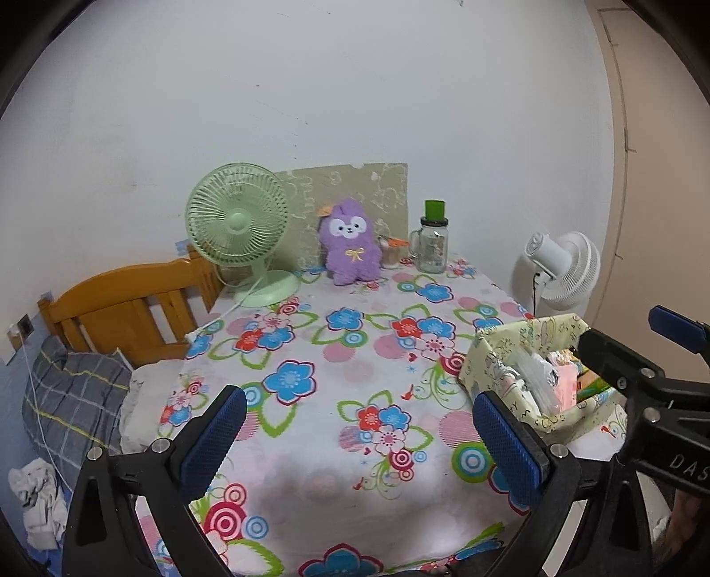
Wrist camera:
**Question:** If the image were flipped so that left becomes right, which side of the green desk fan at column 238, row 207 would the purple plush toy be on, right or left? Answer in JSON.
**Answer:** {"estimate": "left"}

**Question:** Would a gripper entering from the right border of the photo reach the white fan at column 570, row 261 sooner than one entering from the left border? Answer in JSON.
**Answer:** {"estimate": "yes"}

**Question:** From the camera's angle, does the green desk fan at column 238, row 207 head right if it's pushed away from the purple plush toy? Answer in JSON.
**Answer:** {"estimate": "no"}

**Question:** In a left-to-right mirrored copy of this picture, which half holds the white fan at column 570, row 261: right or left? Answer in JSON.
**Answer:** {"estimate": "left"}

